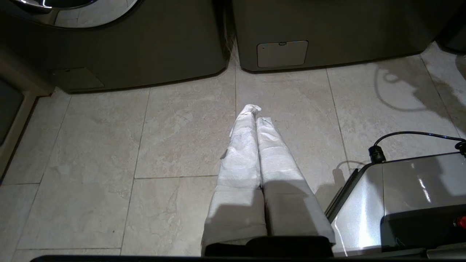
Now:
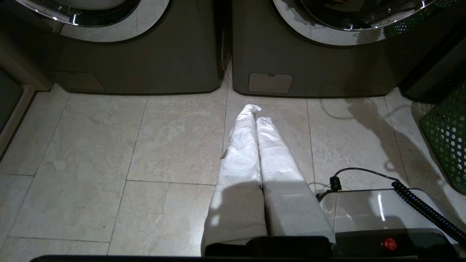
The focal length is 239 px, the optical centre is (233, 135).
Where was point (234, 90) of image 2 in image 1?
[242, 69]
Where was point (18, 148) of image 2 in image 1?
[23, 156]
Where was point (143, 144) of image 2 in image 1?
[149, 139]
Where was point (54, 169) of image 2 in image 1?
[59, 174]
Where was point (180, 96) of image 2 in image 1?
[184, 83]
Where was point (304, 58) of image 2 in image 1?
[319, 15]
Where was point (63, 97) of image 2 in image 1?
[64, 99]
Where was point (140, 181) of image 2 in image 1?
[149, 178]
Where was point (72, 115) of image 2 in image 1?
[74, 116]
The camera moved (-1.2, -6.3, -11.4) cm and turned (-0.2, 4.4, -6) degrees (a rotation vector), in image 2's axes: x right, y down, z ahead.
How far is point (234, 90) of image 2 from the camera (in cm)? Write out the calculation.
Match in image 1: (242, 69)
Lens distortion: small
Without the rotation = (242, 69) rotated by (0.2, -4.4, 6) degrees = (231, 69)
Disparity in y = 69 - 90 = -21 px
Pixels from centre = 69 - 135 = -66 px
Depth = (focal length × move down - pixels from centre × move ahead) / disparity = (239 × (-6.3) - (-66) × (-11.4)) / (-21) = (-1505.7 - 752.4) / (-21) = -2258.1 / (-21) = 107.5 cm
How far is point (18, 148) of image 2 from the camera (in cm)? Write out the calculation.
Match in image 1: (23, 156)
Lens distortion: small
Without the rotation = (23, 156) rotated by (0.2, -4.4, 6) degrees = (-13, 132)
Disparity in x = -13 - 18 = -31 px
Pixels from centre = -13 - 233 = -246 px
Depth = (focal length × move right - pixels from centre × move ahead) / disparity = (239 × (-1.2) - (-246) × (-11.4)) / (-31) = (-286.8 - 2804.4) / (-31) = -3091.2 / (-31) = 99.7 cm
